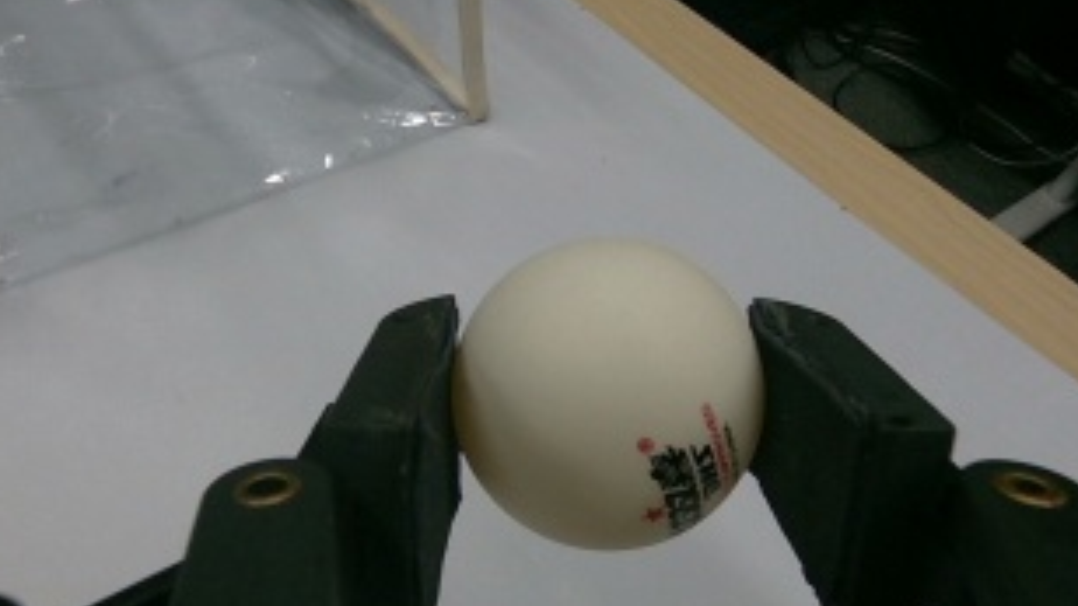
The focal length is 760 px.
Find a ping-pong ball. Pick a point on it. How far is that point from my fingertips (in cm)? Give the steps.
Where the fingertips would meet: pixel (601, 358), depth ≈ 11.2 cm
Ping-pong ball: pixel (607, 359), depth ≈ 8.2 cm
Ahead = object depth − fingertip depth = 8.2 − 11.2 = -3.0 cm
Right of the fingertips ≈ -0.2 cm
Down from the fingertips ≈ -0.2 cm
Straight-line distance = √(ahead² + right² + down²) = √((-3.0)² + (-0.2)² + (-0.2)²) = 3.0 cm
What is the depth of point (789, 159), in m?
0.420
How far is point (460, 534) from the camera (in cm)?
23.8
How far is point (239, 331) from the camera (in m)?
0.274
